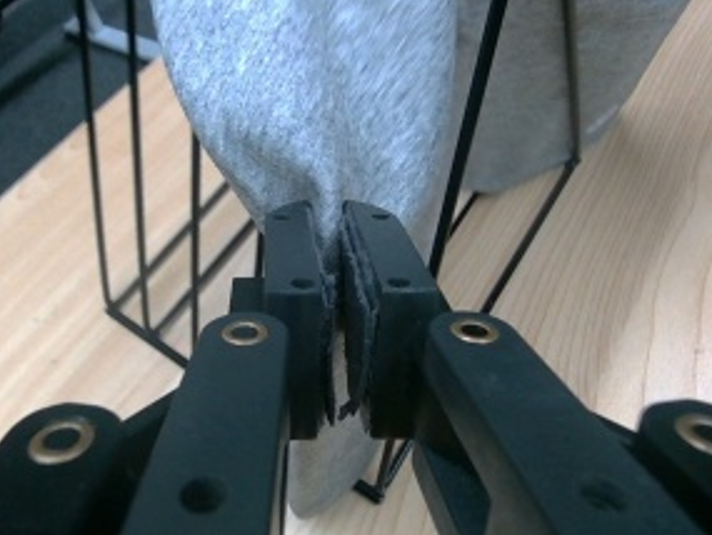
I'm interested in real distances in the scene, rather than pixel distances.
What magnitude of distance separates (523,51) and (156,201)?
20.8 centimetres

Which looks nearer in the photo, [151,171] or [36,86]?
[151,171]

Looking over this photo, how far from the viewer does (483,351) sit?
73 mm

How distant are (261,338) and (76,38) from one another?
74.52 inches

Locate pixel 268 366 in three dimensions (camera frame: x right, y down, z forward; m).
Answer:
(-0.011, 0.012, 0.067)

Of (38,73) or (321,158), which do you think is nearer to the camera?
(321,158)

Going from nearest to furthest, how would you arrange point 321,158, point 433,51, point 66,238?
point 321,158 < point 433,51 < point 66,238

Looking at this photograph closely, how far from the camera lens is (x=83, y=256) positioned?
0.945ft

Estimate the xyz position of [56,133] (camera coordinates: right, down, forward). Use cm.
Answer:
(-80.2, -35.8, 135.5)

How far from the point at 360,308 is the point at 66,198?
0.29 meters

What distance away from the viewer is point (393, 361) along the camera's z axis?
0.290 ft

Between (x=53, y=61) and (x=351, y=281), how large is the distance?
1.83 m

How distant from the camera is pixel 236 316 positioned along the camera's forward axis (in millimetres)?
77

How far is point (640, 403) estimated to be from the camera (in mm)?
221

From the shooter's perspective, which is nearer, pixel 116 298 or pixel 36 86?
pixel 116 298

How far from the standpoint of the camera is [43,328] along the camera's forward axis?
10.39 inches

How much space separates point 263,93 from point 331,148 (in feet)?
0.06

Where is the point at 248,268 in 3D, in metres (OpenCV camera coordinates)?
(-0.055, 0.001, 0.272)

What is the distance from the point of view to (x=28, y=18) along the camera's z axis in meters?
1.69

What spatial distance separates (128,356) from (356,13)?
19.4 cm

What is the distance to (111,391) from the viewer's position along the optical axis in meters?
0.24

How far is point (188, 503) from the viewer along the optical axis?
0.166 ft

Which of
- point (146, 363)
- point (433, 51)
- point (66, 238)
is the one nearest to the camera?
point (433, 51)
